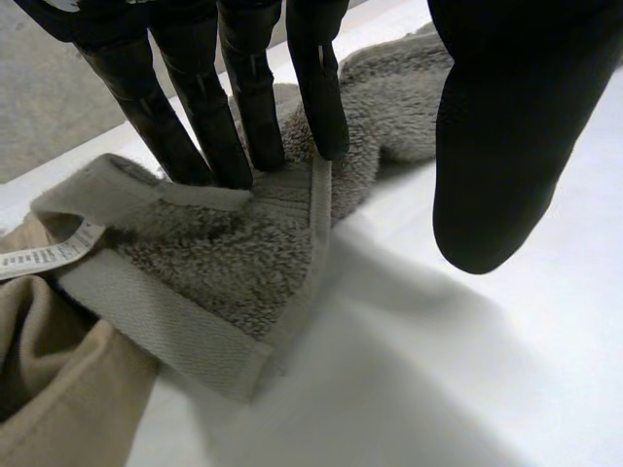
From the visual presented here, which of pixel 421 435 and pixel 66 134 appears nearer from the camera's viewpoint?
pixel 421 435

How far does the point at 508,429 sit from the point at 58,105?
0.63 metres

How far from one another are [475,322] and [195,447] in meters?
0.12

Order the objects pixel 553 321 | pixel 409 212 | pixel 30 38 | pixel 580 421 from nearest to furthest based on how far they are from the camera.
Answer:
pixel 580 421 → pixel 553 321 → pixel 409 212 → pixel 30 38

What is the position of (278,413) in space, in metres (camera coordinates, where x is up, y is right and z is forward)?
(-0.068, -0.013, 0.146)

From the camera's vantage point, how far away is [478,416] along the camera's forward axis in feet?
0.43

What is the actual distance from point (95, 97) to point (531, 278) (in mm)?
601

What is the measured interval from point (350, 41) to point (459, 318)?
1.464ft

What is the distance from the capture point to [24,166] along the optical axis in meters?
0.53

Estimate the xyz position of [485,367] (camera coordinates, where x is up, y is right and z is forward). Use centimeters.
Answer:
(-4.9, 6.5, 14.4)

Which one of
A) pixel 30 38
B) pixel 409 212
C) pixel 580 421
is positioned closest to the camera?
pixel 580 421

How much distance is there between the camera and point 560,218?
185 millimetres

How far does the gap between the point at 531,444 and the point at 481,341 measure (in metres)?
0.04

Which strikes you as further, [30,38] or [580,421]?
[30,38]

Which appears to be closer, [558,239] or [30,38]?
[558,239]

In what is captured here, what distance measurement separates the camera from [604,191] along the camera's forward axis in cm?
19.2

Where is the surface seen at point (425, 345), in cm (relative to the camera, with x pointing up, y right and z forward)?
(-4.4, 4.6, 15.4)

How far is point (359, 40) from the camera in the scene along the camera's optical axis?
48.3 centimetres

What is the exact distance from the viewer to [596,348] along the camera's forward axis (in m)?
0.14

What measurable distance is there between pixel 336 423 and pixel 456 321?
0.06 meters

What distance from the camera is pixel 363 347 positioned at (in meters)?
0.16

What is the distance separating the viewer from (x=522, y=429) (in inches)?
5.00

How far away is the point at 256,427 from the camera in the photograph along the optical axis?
14.4 centimetres
